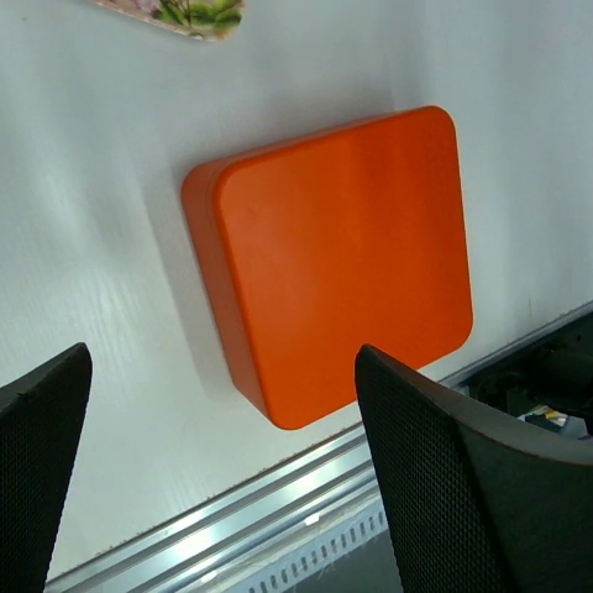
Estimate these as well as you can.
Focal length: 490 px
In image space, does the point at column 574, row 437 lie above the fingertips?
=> No.
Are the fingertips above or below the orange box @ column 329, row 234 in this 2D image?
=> Below.
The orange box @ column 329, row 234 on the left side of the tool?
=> no
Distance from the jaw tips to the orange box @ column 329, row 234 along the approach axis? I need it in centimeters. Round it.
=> 14 centimeters forward.
